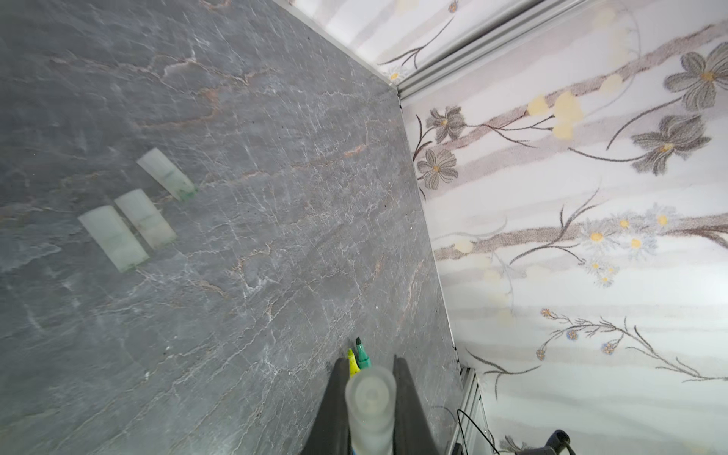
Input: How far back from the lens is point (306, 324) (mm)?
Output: 264 mm
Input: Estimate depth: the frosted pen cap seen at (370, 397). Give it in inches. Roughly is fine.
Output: 3 in
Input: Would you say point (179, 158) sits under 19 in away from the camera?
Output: Yes
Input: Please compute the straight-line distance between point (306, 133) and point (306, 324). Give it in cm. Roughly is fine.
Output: 21 cm
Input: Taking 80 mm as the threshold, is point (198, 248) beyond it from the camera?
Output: Yes
